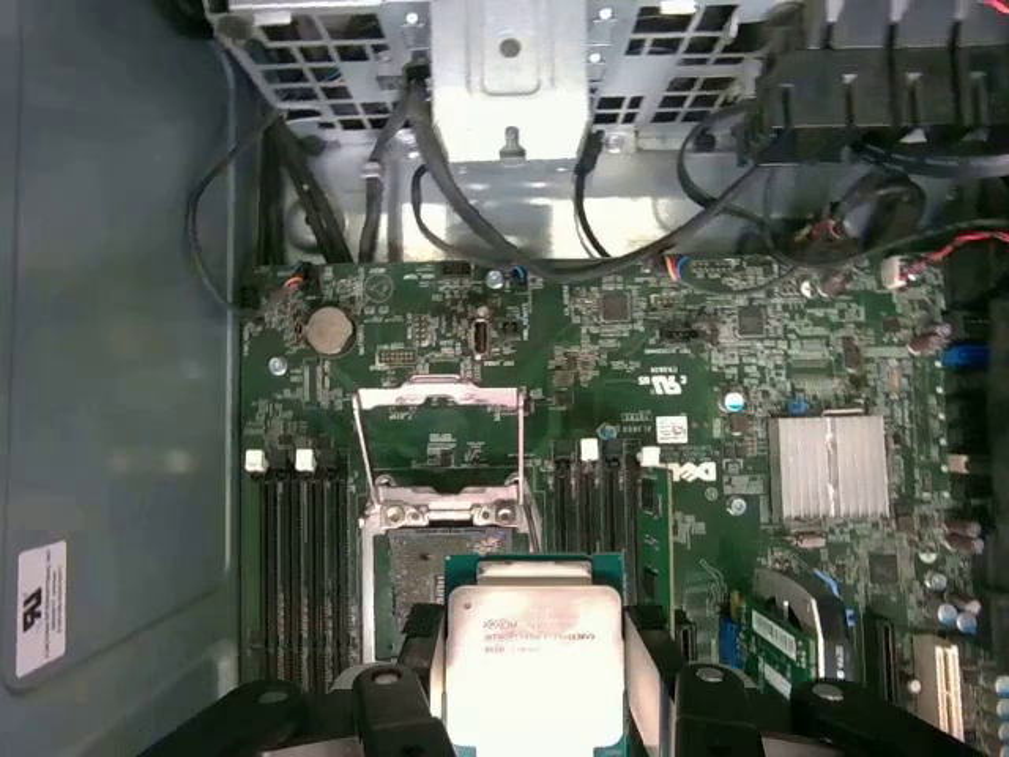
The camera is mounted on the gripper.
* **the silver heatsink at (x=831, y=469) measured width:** 5 cm
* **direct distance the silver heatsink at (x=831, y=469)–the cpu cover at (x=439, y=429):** 16 cm
